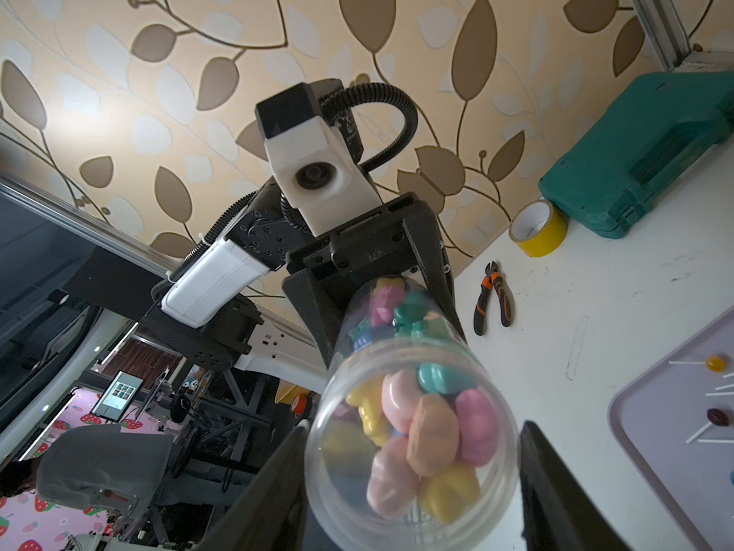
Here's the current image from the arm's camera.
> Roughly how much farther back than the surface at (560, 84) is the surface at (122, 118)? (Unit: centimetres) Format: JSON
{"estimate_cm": 10.6}
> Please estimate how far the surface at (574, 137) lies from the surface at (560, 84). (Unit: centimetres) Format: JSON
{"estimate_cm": 10.7}
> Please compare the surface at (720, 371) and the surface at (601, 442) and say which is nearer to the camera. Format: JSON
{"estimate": "surface at (720, 371)"}
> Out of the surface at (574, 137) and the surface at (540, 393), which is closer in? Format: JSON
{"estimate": "surface at (540, 393)"}
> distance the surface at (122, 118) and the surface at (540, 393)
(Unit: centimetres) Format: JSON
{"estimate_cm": 87.2}
